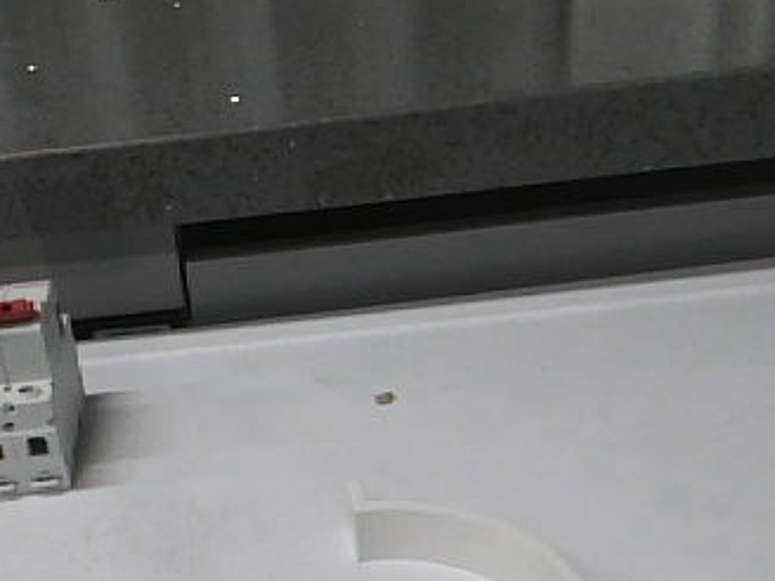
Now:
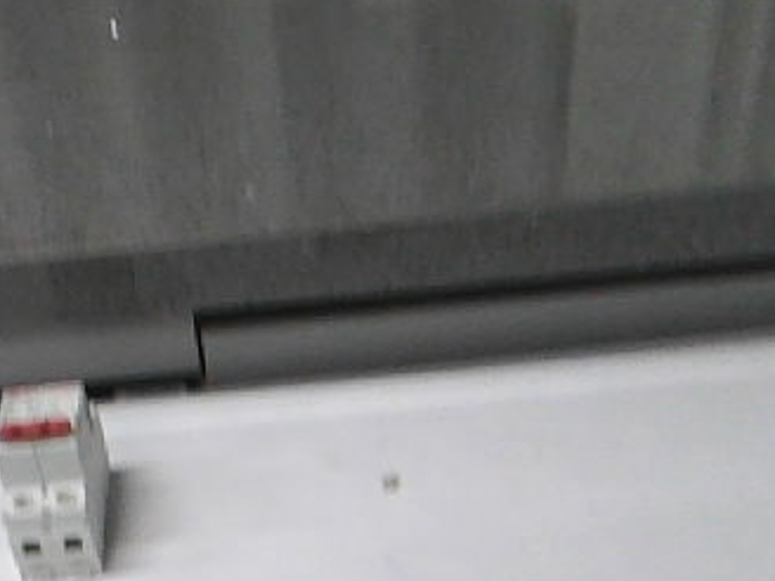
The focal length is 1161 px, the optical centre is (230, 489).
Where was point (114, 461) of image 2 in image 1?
[89, 388]
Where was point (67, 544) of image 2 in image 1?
[31, 444]
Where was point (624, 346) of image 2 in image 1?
[636, 268]
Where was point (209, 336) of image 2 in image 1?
[192, 261]
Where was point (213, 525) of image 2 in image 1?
[194, 439]
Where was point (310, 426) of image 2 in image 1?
[300, 349]
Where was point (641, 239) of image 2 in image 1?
[650, 135]
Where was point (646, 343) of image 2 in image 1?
[659, 265]
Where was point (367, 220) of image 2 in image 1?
[356, 117]
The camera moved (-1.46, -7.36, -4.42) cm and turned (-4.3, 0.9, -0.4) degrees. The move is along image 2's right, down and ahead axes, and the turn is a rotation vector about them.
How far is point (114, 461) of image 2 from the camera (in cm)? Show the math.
In image 1: (89, 388)
Lens distortion: small
With the camera's turn undone = (89, 388) rotated by (4.3, -0.9, 0.4) degrees = (70, 298)
Shift in y = 298 − 461 = -163 px
Pixels from centre = 298 − 489 = -191 px
Depth = (focal length × move down − pixels from centre × move ahead) / shift = (1161 × (-7.36) − (-191) × (-4.42)) / (-163) = (-8544.96 − 844.22) / (-163) = -9389.18 / (-163) = 57.6 cm
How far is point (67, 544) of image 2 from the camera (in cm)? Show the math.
In image 1: (31, 444)
Lens distortion: small
With the camera's turn undone = (31, 444) rotated by (4.3, -0.9, 0.4) degrees = (12, 355)
Shift in y = 355 − 544 = -189 px
Pixels from centre = 355 − 489 = -134 px
Depth = (focal length × move down − pixels from centre × move ahead) / shift = (1161 × (-7.36) − (-134) × (-4.42)) / (-189) = (-8544.96 − 592.28) / (-189) = -9137.24 / (-189) = 48.3 cm
